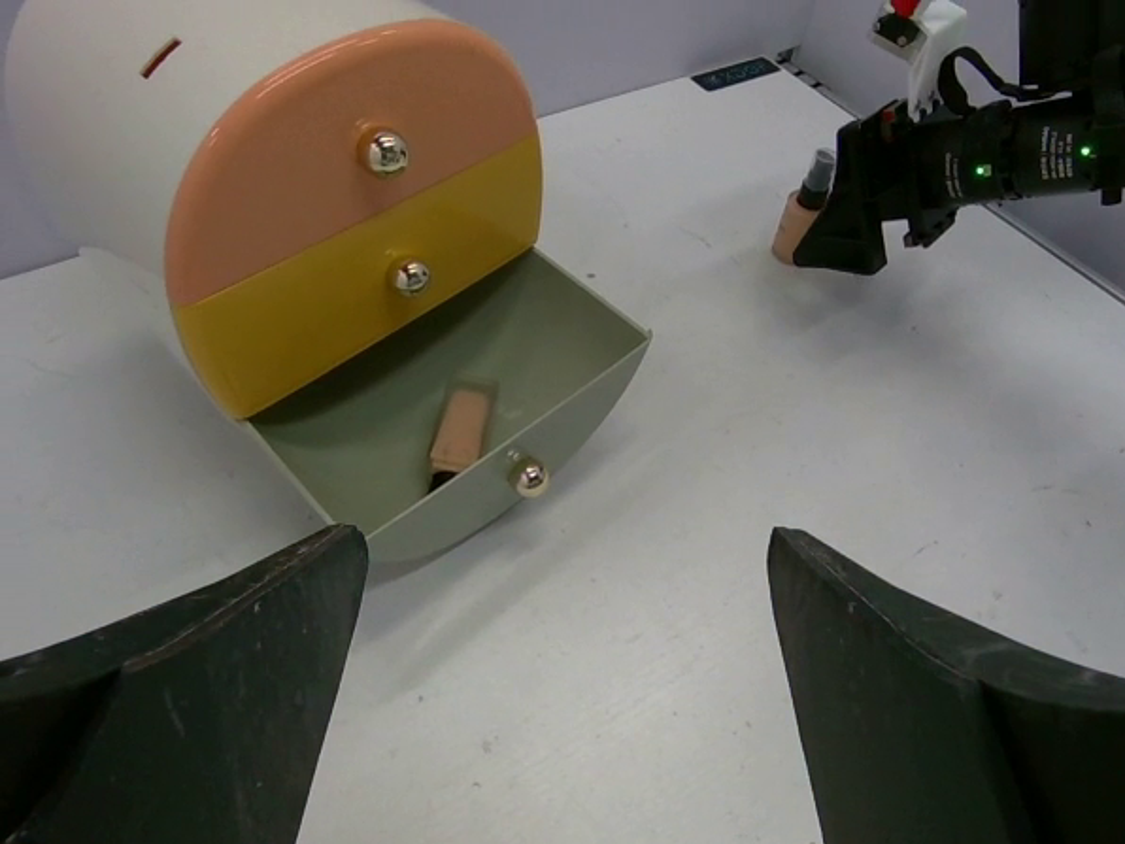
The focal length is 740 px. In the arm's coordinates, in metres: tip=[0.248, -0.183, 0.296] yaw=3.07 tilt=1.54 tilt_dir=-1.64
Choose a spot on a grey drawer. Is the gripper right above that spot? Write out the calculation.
Grey drawer: pixel (359, 425)
Going straight down, the gripper lands at: (528, 832)
Error right in the picture ≈ -0.121 m
Error up in the picture ≈ 0.225 m
Picture right, in the arm's axes = (cos(yaw), sin(yaw)) = (cos(3.07), sin(3.07)) = (-0.997, 0.072)
Picture up, in the arm's axes = (-sin(yaw), cos(yaw)) = (-0.072, -0.997)
Move = error right · picture right + error up · picture up = -0.121 · (-0.997, 0.072) + 0.225 · (-0.072, -0.997) = (0.104, -0.233) m
Goal = tip + move = (0.248, -0.183) + (0.104, -0.233) = (0.352, -0.416) m
Distance to move = √(0.104² + (-0.233)²) = 0.255 m
Lined up (within 0.02 m)? 0.255 ≥ 0.02, so no
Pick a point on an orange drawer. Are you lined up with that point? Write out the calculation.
Orange drawer: pixel (321, 142)
Going straight down, the gripper lands at: (528, 832)
Error right in the picture ≈ -0.107 m
Error up in the picture ≈ 0.219 m
Picture right, in the arm's axes = (cos(yaw), sin(yaw)) = (cos(3.07), sin(3.07)) = (-0.997, 0.072)
Picture up, in the arm's axes = (-sin(yaw), cos(yaw)) = (-0.072, -0.997)
Move = error right · picture right + error up · picture up = -0.107 · (-0.997, 0.072) + 0.219 · (-0.072, -0.997) = (0.091, -0.226) m
Goal = tip + move = (0.248, -0.183) + (0.091, -0.226) = (0.339, -0.409) m
Distance to move = √(0.091² + (-0.226)²) = 0.244 m
Lined up (within 0.02 m)? 0.244 ≥ 0.02, so no
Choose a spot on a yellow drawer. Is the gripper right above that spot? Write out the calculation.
Yellow drawer: pixel (359, 284)
Going straight down, the gripper lands at: (528, 832)
Error right in the picture ≈ -0.104 m
Error up in the picture ≈ 0.226 m
Picture right, in the arm's axes = (cos(yaw), sin(yaw)) = (cos(3.07), sin(3.07)) = (-0.997, 0.072)
Picture up, in the arm's axes = (-sin(yaw), cos(yaw)) = (-0.072, -0.997)
Move = error right · picture right + error up · picture up = -0.104 · (-0.997, 0.072) + 0.226 · (-0.072, -0.997) = (0.087, -0.233) m
Goal = tip + move = (0.248, -0.183) + (0.087, -0.233) = (0.335, -0.416) m
Distance to move = √(0.087² + (-0.233)²) = 0.249 m
Lined up (within 0.02 m)? 0.249 ≥ 0.02, so no
